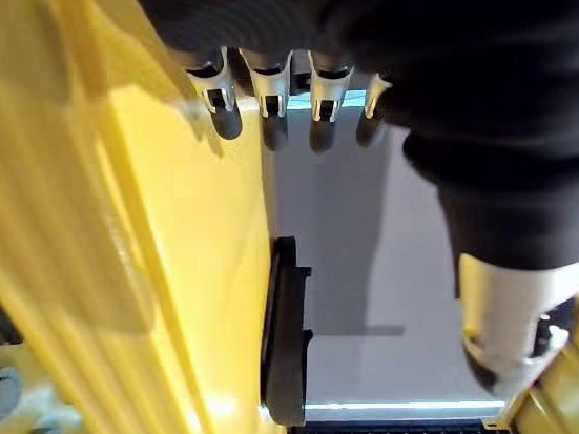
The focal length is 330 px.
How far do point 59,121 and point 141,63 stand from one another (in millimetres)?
31

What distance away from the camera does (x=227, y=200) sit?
191mm

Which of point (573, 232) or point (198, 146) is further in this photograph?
point (198, 146)

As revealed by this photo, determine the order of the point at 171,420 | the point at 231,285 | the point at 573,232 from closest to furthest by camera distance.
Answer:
the point at 573,232, the point at 171,420, the point at 231,285

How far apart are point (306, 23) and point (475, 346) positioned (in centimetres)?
9.3

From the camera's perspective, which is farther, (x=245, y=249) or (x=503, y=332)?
(x=245, y=249)

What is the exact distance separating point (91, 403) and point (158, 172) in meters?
0.090

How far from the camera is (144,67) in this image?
0.319ft

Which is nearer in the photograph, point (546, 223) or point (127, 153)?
point (546, 223)

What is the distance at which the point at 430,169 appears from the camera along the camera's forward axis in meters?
0.070

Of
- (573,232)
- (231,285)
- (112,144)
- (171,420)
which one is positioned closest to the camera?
(573,232)

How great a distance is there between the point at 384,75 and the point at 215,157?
0.393ft

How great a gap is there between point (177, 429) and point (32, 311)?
0.075 meters

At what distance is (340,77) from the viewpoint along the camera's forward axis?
12.6 centimetres

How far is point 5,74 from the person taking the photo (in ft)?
0.232

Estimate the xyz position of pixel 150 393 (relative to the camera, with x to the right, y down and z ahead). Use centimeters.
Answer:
(-5.2, 6.6, 11.8)

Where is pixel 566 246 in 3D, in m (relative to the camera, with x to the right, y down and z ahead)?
(0.053, 0.006, 0.064)

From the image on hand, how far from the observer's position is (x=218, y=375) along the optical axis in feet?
0.523

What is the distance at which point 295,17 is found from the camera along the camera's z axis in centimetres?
6.3

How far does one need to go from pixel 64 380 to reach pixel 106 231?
0.064m

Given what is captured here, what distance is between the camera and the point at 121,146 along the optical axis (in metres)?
0.085

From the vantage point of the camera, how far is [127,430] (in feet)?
0.419

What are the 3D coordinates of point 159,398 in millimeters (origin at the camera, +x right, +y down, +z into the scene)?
(-49, 69, 120)
